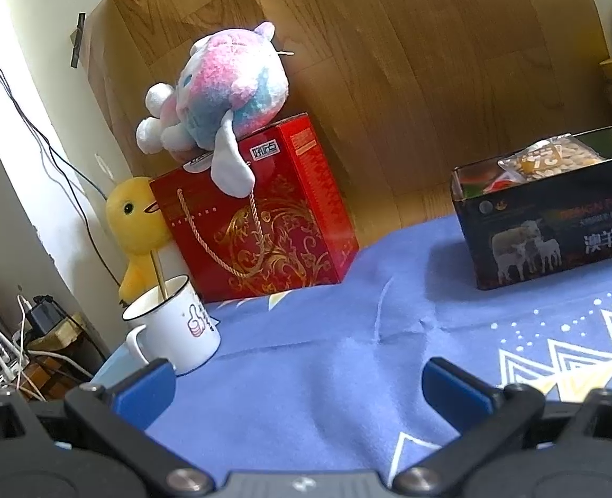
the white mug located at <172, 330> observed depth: 39.2 cm.
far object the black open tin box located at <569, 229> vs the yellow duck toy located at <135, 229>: The yellow duck toy.
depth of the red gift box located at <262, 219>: 47.7 cm.
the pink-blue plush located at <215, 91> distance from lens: 43.4 cm.
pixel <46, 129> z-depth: 68.9 cm.
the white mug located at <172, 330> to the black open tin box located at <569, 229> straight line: 38.5 cm.
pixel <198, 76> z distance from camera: 44.3 cm.
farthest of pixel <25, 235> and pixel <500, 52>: Pixel <25, 235>.
